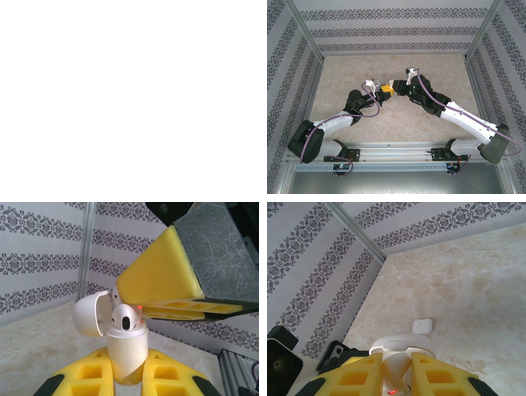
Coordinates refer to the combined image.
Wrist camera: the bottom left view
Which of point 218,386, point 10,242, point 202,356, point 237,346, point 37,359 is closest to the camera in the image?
point 37,359

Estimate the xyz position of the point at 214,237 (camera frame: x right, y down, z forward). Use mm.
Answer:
(38, -27, 68)

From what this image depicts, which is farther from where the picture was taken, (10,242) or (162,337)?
(162,337)

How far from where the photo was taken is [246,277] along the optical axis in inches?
2.60

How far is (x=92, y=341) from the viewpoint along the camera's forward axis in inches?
21.51

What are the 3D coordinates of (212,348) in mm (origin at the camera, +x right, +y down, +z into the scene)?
(367, 209, 678)

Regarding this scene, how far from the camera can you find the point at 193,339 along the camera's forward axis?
70.2 cm

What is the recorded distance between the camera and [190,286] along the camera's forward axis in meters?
0.062

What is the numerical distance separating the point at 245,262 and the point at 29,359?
19.67 inches

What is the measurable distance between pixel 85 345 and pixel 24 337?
0.191 m

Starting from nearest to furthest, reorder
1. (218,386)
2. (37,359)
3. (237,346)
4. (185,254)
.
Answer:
1. (185,254)
2. (37,359)
3. (218,386)
4. (237,346)

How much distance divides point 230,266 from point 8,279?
0.632 m

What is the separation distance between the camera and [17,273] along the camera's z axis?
21.33 inches

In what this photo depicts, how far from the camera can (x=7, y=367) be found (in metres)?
0.383

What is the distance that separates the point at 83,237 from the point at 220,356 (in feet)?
2.661

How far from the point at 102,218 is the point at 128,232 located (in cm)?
15.0

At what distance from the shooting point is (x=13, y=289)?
54.5 centimetres

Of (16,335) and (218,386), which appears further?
(16,335)

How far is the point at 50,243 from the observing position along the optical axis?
0.627 meters

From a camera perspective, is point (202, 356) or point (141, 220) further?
point (141, 220)

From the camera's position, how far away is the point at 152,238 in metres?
0.672

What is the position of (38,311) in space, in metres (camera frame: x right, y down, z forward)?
(-0.373, 0.048, 0.665)
